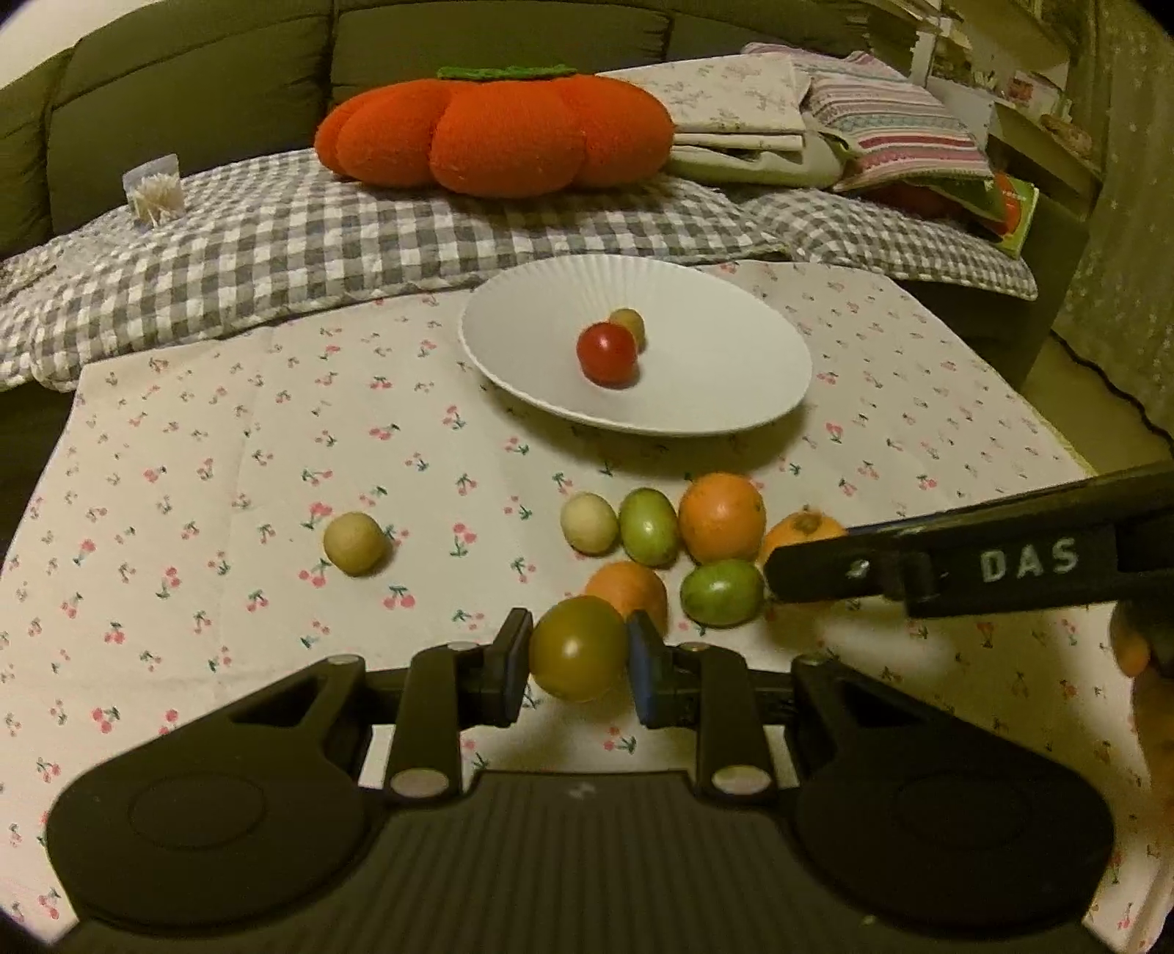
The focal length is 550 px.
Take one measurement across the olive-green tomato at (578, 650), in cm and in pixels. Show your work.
Real size ≈ 2.9 cm
Opposite edges: (578, 596), (578, 702)
Size in pixels = 702 - 596 = 106 px
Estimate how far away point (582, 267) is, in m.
0.376
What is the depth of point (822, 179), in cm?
58.4
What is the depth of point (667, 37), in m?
0.723
